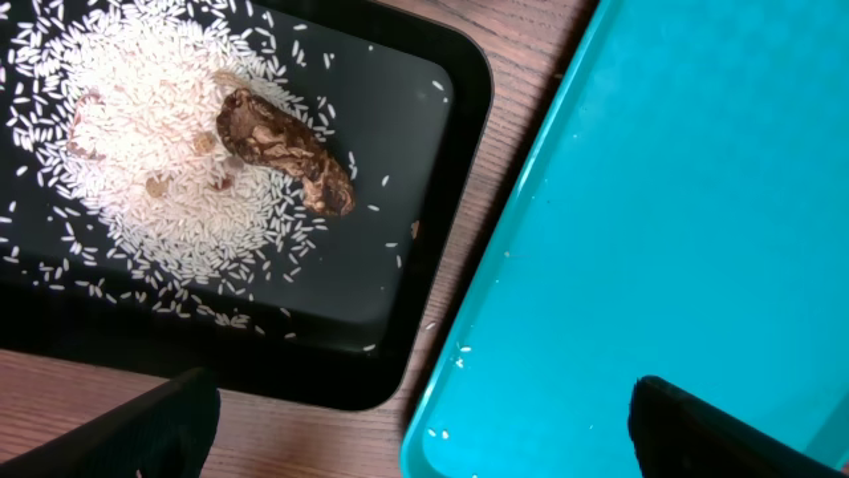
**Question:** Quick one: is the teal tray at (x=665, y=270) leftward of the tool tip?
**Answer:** No

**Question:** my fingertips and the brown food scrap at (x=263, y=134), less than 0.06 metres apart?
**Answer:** No

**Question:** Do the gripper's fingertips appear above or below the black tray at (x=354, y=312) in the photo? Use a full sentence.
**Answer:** In the photo, the gripper's fingertips are below the black tray at (x=354, y=312).

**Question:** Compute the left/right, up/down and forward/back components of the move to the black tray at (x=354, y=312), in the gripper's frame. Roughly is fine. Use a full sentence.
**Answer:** Shift 0.04 metres to the left, 0.07 metres down and 0.13 metres forward.

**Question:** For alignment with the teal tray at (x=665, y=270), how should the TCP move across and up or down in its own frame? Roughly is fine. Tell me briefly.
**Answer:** Shift 0.14 metres to the right and 0.06 metres down.

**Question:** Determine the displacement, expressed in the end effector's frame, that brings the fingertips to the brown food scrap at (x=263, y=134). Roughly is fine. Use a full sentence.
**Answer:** The gripper should go 0.07 metres to the left, 0.03 metres up and 0.12 metres forward.

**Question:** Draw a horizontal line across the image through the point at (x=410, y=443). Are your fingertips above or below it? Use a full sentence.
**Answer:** In the image, the fingertips are above the point at (x=410, y=443).

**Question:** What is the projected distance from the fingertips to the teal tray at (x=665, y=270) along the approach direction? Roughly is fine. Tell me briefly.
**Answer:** The teal tray at (x=665, y=270) is 0.15 metres ahead.

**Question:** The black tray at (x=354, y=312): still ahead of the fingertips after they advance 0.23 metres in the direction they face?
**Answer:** No

